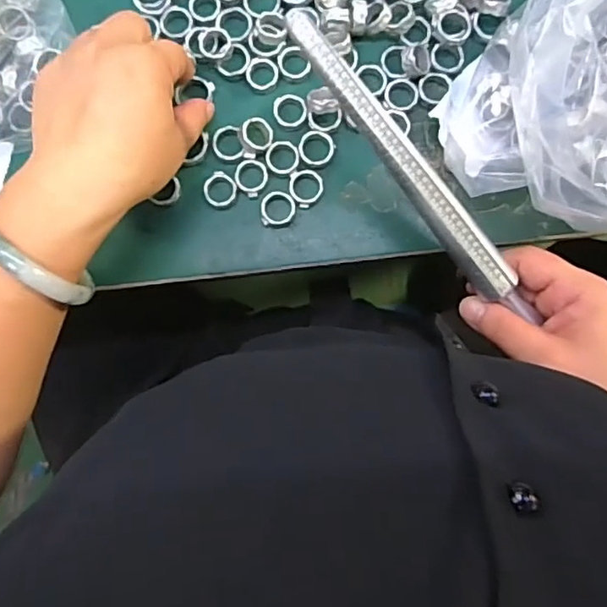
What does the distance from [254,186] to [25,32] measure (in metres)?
0.171

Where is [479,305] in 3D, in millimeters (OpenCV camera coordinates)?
(99, 0, 322)

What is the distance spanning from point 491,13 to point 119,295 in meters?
0.421

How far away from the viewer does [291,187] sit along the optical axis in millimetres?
339

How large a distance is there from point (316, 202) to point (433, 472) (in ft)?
0.646

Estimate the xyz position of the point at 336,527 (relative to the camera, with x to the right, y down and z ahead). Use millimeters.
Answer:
(10, 68, 181)

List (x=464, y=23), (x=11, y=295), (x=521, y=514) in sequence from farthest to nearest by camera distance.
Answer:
(x=464, y=23), (x=11, y=295), (x=521, y=514)

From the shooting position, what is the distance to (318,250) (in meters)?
0.345

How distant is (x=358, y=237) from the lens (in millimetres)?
343

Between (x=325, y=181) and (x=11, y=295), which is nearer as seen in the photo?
(x=11, y=295)

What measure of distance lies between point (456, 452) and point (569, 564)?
0.143ft

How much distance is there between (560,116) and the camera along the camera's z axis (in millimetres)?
282

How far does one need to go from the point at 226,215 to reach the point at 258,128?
0.057 m

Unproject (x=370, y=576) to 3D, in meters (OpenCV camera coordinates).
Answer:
(0.019, 0.076, 0.168)

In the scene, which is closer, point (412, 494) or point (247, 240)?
point (412, 494)

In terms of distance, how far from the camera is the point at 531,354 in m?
0.300

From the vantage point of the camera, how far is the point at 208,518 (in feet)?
0.601

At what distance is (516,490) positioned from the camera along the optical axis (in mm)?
185

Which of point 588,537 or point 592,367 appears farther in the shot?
point 592,367

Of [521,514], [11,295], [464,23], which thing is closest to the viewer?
[521,514]

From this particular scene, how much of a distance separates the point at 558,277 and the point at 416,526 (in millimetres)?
181

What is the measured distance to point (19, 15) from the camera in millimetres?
334

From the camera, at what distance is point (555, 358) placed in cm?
29.2
